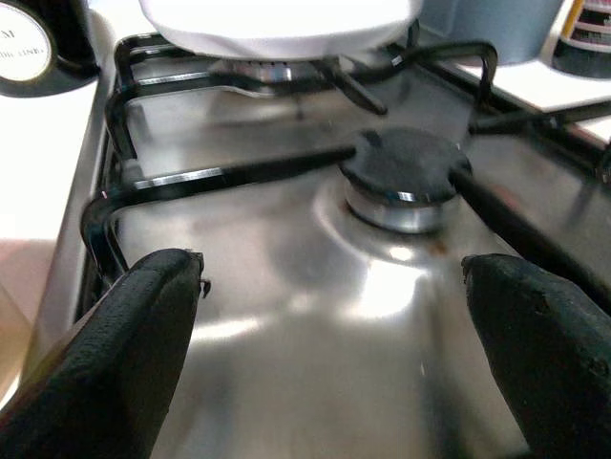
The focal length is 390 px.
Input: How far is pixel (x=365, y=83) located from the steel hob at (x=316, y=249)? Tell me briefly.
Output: My estimate is 5.9 inches.
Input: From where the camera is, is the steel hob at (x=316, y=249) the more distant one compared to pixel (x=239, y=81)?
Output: no
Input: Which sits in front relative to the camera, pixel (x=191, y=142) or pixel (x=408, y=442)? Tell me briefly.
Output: Pixel (x=408, y=442) is closer to the camera.
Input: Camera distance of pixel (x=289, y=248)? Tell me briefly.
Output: Depth: 5.7 inches.
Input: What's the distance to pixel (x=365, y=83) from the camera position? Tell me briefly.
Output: It's roughly 9.8 inches from the lens.
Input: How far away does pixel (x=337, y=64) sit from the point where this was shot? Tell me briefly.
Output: Approximately 9.2 inches.
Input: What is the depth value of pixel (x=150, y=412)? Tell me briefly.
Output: Somewhere near 2.7 inches.
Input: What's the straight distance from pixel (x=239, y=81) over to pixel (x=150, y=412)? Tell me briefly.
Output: The distance is about 7.9 inches.
